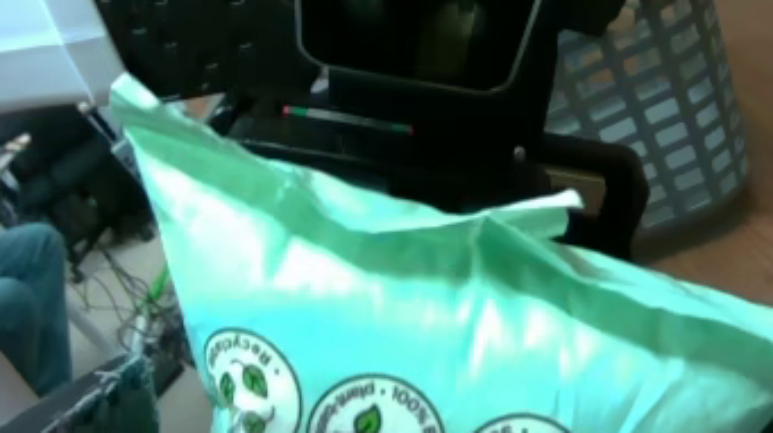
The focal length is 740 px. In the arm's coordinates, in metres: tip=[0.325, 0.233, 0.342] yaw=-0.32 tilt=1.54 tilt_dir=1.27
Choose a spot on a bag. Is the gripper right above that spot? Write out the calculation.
Bag: pixel (472, 379)
Spot straight below the gripper: below the image
Offset right in the image: about 0.011 m
Offset up in the image: about -0.016 m (measured parallel to the ground, though from here the point appears above the landing spot)
Image right, in the arm's axes = (cos(yaw), sin(yaw)) = (cos(-0.32), sin(-0.32)) = (0.949, -0.315)
Image up, in the arm's axes = (-sin(yaw), cos(yaw)) = (0.315, 0.949)
Move = offset right * image right + offset up * image up = 0.011 * (0.949, -0.315) + (-0.016) * (0.315, 0.949) = (0.005, -0.019) m
Target = tip + move = (0.325, 0.233) + (0.005, -0.019) = (0.330, 0.214) m
Distance to move = sqrt(0.005^2 + (-0.019)^2) = 0.01965 m
Lined up (within 0.02 m)? 0.01965 < 0.02, so yes
